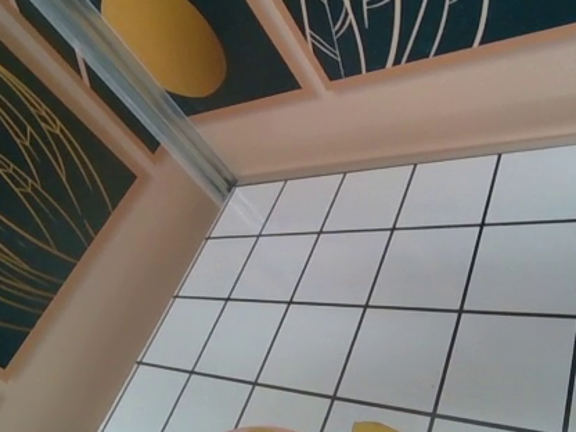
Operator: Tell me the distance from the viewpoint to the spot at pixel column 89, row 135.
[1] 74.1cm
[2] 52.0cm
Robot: [1]
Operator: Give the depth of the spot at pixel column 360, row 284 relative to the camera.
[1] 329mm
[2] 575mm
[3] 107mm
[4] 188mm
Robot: [2]
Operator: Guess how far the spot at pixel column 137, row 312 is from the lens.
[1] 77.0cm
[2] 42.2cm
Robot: [1]
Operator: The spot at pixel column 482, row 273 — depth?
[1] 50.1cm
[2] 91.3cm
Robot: [1]
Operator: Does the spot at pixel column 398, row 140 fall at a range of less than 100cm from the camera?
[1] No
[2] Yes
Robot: [2]
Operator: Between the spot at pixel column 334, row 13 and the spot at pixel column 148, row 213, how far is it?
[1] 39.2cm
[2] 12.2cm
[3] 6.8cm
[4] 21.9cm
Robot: [1]
